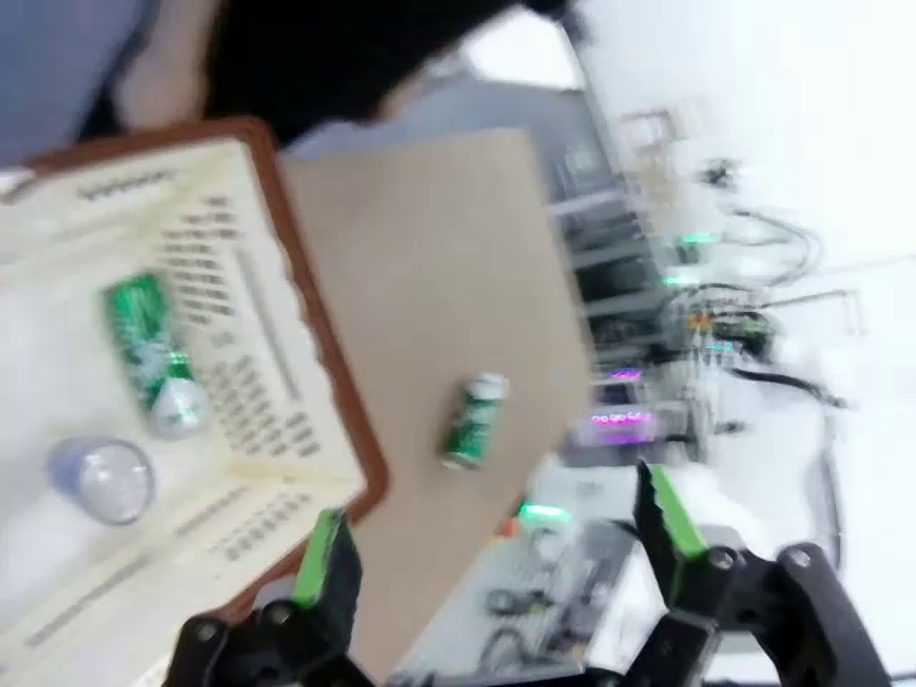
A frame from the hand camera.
### which of the basket and the green can does the camera see from farther away
green can

### Tell me the distance from the viewpoint to the bluish can seen end-on. Use mm. Digits only.
236

### width of the green can? Use mm. Digits only.
64

### length the green can please
Use mm. Digits only.
137

